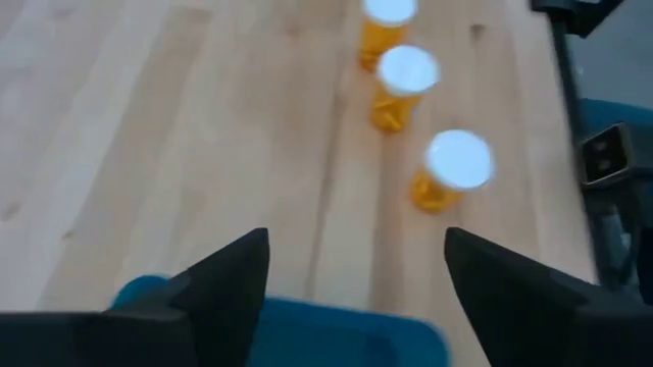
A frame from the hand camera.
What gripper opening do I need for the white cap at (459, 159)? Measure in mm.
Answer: Approximately 46 mm.
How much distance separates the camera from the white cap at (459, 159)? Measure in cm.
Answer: Approximately 22.4 cm.
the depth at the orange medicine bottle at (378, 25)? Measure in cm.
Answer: Approximately 28.0 cm.
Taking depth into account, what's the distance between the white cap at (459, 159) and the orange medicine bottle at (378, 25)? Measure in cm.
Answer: Approximately 13.9 cm.
